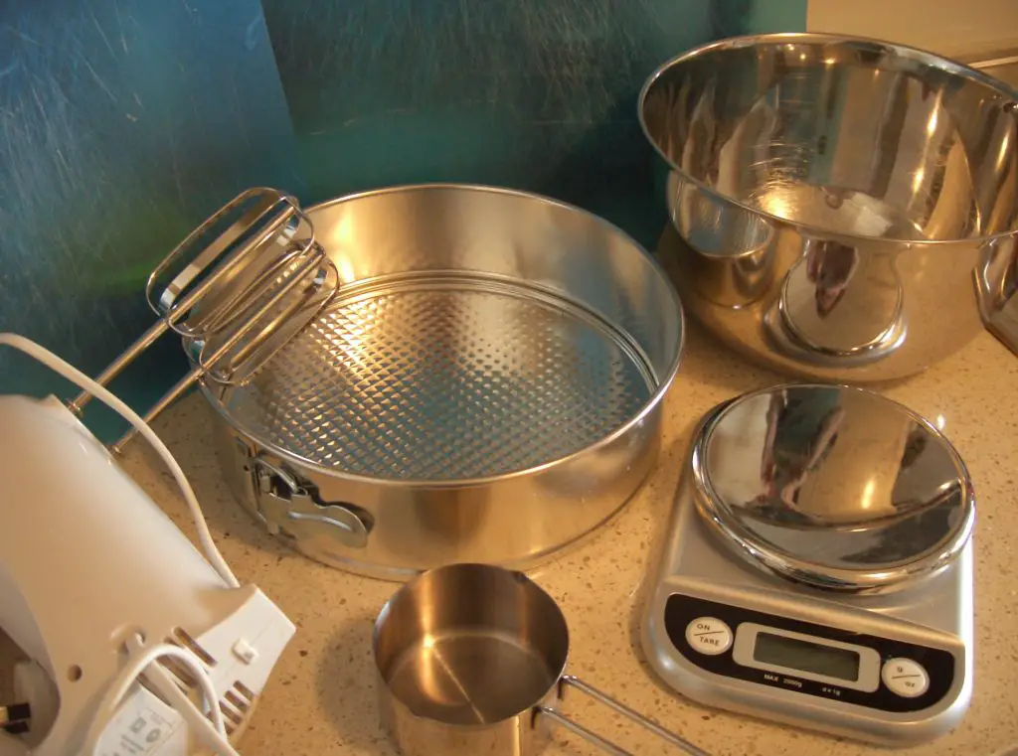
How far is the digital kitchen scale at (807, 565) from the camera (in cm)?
64.1
